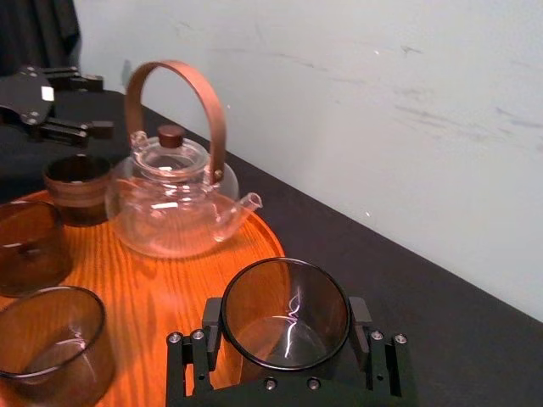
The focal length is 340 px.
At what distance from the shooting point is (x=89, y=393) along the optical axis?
214 mm

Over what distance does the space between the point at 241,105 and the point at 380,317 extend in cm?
39.7

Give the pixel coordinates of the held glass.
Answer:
[284, 313]

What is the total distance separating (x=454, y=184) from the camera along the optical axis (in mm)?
374

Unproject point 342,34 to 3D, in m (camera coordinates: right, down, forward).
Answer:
(0.083, -0.211, 0.402)

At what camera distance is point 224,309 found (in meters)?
0.172

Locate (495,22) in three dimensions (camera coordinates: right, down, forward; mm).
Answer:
(203, -171, 303)

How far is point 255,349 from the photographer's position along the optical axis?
0.191 metres

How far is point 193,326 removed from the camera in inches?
11.27

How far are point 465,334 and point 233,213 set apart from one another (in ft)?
0.833

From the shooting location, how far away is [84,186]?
347mm

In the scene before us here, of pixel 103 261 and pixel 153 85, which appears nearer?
pixel 103 261

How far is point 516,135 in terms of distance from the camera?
1.053ft

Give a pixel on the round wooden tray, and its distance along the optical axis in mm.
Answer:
(174, 284), 323 mm

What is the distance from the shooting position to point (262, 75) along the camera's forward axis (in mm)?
508

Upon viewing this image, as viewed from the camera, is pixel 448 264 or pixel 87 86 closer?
pixel 87 86

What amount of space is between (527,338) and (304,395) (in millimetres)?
320

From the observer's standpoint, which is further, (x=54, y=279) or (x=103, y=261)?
(x=103, y=261)

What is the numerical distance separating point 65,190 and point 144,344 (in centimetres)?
18.7
